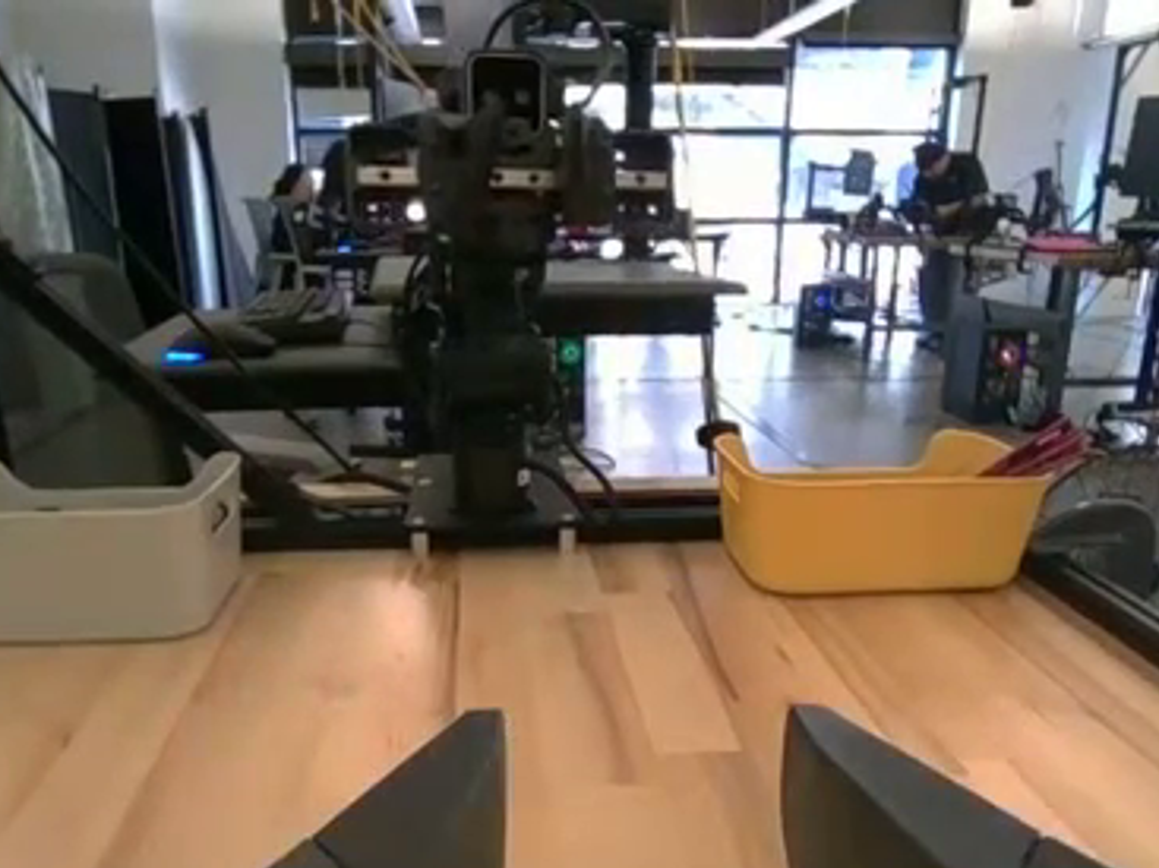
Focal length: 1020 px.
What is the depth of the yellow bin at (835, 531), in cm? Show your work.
True size ≈ 19.3 cm
Opposite edges: (725, 514), (1038, 509)
Apparent size = √((1038 − 725)² + (514 − 509)²) = 313 px
Distance = focal length × true size / apparent size = 1020 × 19.3 / 313 = 62.9 cm
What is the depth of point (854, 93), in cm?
465.3
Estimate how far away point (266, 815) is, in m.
0.425
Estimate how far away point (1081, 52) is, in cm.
452.5
